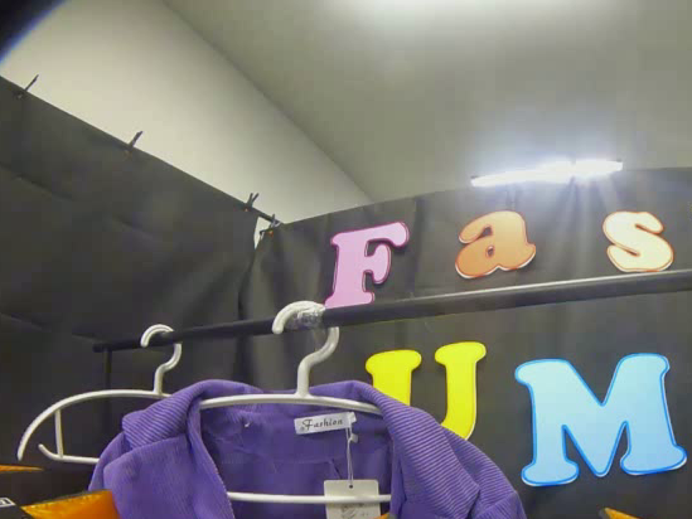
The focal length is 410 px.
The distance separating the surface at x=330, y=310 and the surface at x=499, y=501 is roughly 0.25 m.
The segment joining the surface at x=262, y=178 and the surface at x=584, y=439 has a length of 2.27 m.
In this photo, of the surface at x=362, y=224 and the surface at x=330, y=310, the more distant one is the surface at x=362, y=224.
